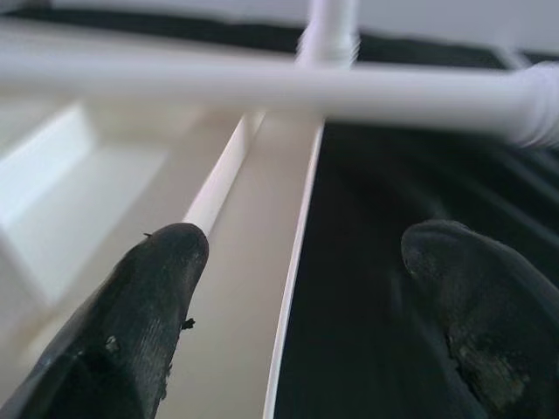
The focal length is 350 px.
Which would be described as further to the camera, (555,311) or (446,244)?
(446,244)

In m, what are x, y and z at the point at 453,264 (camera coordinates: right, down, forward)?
(0.040, 0.014, 0.080)

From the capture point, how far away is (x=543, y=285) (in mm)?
64

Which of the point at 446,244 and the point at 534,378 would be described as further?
the point at 446,244

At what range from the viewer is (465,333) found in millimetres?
71

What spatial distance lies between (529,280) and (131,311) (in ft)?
0.24

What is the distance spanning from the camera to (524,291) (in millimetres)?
64

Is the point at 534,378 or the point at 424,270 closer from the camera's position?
the point at 534,378

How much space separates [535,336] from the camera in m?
0.06

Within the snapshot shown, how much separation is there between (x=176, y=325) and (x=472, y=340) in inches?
2.37

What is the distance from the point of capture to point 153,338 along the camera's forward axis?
0.210 feet

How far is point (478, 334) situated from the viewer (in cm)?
6.9

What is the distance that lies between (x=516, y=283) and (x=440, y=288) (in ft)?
0.06

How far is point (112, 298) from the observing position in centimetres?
6.2

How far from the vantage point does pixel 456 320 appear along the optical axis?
7.4 cm

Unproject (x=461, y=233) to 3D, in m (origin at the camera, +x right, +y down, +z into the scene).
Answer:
(0.044, 0.007, 0.085)

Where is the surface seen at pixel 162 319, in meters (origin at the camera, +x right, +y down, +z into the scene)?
(-0.023, 0.022, 0.068)

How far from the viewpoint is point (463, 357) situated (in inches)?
2.74

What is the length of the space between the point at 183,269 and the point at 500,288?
0.07 m

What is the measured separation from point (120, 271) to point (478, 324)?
0.07 metres
